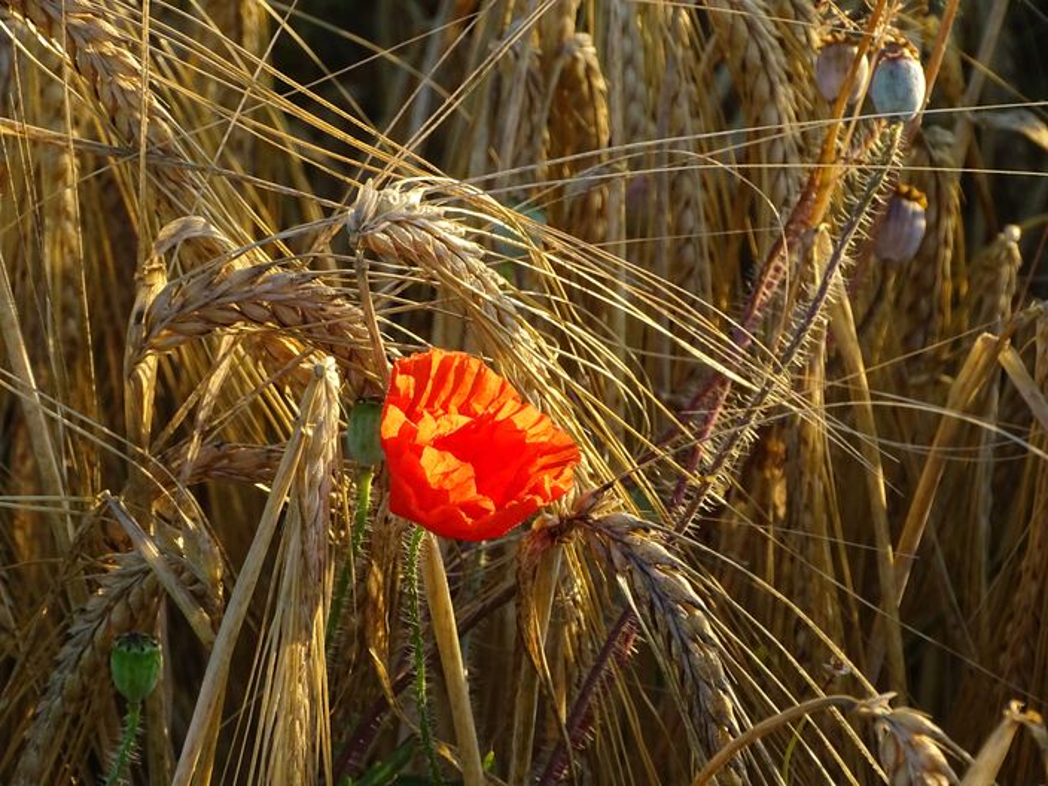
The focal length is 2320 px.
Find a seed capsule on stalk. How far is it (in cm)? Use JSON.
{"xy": [898, 82], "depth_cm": 65.6}
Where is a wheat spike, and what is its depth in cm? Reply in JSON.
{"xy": [302, 611], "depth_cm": 53.1}
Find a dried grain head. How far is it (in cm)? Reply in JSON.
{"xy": [675, 627], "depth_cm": 53.3}
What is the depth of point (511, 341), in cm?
55.5
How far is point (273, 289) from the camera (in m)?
0.563
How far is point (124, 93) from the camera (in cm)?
62.0
